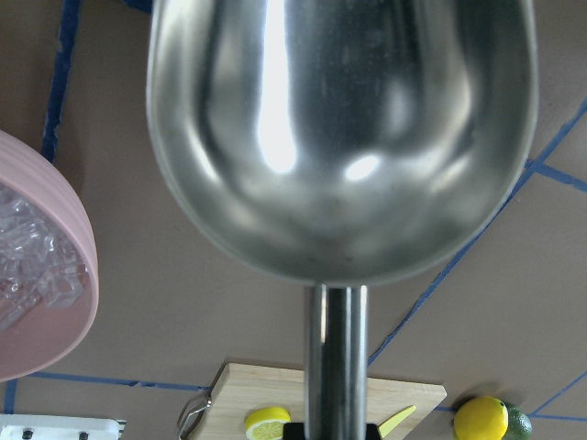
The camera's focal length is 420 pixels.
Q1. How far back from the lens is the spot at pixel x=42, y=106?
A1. 29 centimeters.

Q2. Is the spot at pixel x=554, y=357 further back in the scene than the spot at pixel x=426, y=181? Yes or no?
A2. Yes.

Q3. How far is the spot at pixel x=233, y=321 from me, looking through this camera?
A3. 45 centimeters.

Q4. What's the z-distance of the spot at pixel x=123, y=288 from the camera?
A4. 40 centimeters.

